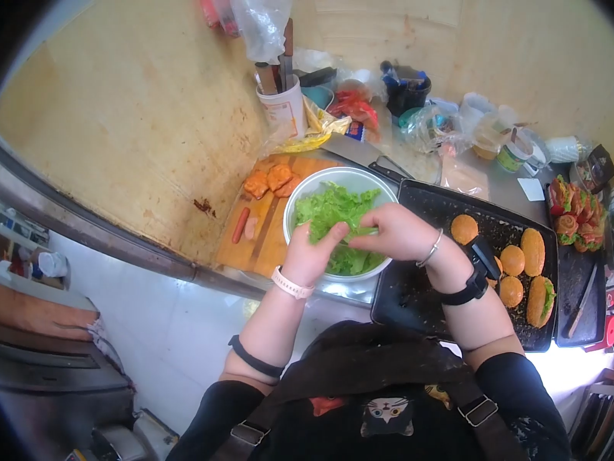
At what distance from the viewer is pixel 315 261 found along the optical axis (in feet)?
1.04

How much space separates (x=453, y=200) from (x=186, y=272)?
2.458 ft

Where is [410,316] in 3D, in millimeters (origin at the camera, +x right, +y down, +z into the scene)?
(246, 205, 501)

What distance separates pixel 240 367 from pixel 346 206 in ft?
1.31

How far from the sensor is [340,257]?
0.47 meters

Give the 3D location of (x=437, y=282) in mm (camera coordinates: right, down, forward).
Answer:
(173, 68, 276)

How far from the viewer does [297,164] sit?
2.281ft

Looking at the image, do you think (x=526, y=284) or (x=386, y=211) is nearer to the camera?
(x=386, y=211)

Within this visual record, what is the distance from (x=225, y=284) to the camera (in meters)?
0.72

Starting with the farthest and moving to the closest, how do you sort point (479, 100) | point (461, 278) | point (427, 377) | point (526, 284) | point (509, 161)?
1. point (479, 100)
2. point (509, 161)
3. point (526, 284)
4. point (461, 278)
5. point (427, 377)

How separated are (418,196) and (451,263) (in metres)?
0.39

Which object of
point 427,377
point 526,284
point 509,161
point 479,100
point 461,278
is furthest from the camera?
point 479,100

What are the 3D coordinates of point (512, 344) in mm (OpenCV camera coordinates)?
(271, 151, 197)

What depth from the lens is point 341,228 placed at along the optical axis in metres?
0.32

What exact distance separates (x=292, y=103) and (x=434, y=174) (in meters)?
0.47

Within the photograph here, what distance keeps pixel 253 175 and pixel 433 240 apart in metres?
0.58

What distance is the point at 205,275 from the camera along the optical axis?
2.062 ft

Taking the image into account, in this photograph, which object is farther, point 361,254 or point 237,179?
point 237,179

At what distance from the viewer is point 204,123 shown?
1.559ft

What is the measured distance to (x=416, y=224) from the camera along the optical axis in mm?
269

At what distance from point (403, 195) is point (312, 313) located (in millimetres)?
905

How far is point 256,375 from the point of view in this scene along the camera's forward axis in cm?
30.7
